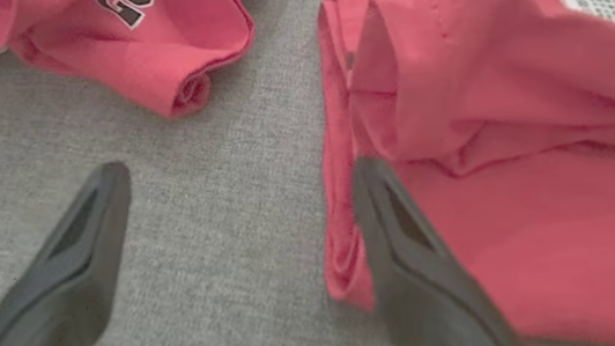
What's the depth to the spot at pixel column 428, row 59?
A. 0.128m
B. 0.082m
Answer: A.
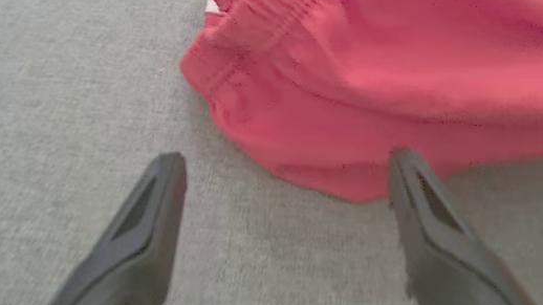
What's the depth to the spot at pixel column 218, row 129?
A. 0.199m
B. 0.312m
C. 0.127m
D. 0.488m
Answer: A.
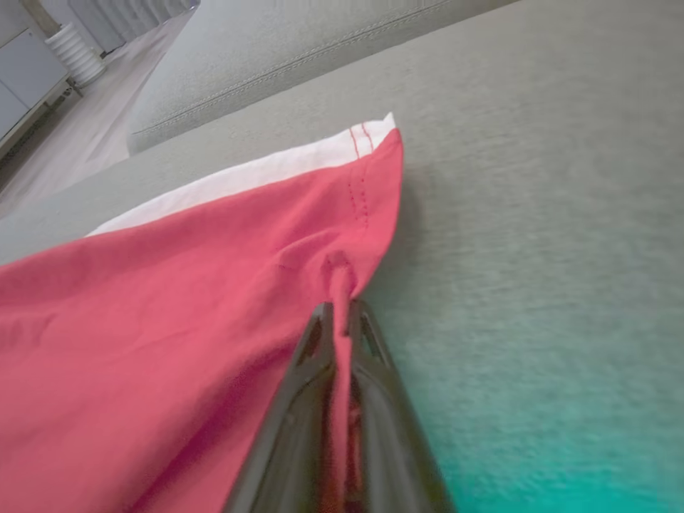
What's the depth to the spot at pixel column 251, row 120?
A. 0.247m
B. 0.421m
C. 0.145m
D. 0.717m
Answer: A.
